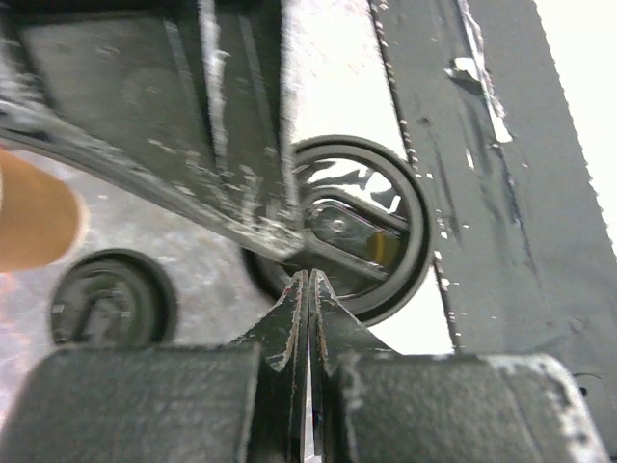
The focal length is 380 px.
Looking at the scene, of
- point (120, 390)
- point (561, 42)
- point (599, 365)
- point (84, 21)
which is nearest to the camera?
point (120, 390)

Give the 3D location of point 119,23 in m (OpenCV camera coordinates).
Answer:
(-0.040, -0.043, 0.077)

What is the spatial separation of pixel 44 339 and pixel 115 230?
0.09 metres

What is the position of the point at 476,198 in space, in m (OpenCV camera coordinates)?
(0.111, -0.024, 0.258)

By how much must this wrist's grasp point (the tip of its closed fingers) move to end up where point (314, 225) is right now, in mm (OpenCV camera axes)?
(2, -24, 111)

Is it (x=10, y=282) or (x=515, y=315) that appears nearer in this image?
(x=515, y=315)

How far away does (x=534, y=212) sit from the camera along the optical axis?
0.25 m

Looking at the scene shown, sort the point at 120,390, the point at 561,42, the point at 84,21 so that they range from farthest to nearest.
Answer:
the point at 561,42
the point at 84,21
the point at 120,390

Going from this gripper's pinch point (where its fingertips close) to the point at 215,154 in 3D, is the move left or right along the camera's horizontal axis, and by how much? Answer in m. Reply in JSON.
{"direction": "left", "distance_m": 0.024}

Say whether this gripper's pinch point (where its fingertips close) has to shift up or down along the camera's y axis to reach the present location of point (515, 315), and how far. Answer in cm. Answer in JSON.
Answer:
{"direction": "down", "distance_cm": 3.6}

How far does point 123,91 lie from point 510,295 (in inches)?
9.88

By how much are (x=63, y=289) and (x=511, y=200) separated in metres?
0.31

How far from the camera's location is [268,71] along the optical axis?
10.0 cm

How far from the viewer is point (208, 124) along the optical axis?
9.4 cm

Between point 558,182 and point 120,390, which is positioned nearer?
point 120,390

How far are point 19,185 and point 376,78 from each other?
23.2 cm

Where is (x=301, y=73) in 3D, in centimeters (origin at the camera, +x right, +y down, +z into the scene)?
(-0.9, -11.7, 27.6)

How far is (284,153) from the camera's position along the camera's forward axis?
0.11m

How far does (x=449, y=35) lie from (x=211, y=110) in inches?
9.65

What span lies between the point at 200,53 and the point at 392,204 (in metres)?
0.19

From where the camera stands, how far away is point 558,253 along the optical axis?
24.9 centimetres

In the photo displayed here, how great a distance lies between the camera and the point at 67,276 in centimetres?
25.3

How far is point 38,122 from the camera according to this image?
63 mm

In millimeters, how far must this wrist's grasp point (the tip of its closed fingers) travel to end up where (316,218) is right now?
116

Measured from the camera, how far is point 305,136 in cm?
27.0

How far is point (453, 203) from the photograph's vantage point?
0.26 meters
